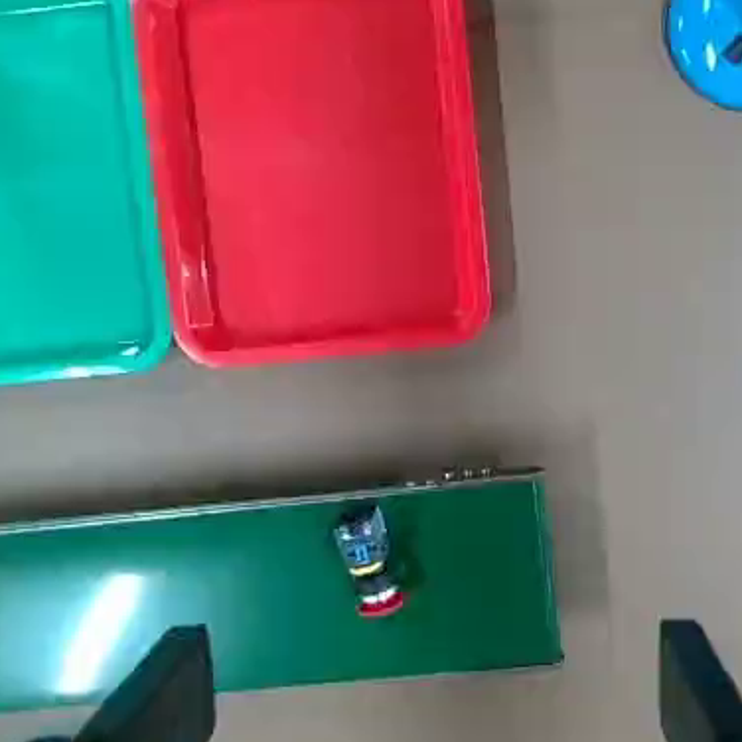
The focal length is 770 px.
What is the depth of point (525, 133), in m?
0.636
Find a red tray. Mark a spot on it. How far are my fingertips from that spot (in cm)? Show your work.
Where the fingertips would meet: pixel (442, 626), depth: about 15.6 cm
Red tray: pixel (304, 60), depth: about 63.1 cm
Forward = object depth - fingertip depth = 63.1 - 15.6 = 47.5 cm
Right of the fingertips: about -14.0 cm
Down from the fingertips: about -30.2 cm
Distance = sqrt(forward^2 + right^2 + down^2) = sqrt(47.5^2 + (-14.0)^2 + (-30.2)^2) = 58.0 cm
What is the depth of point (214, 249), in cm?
64.8
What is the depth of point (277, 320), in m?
0.652
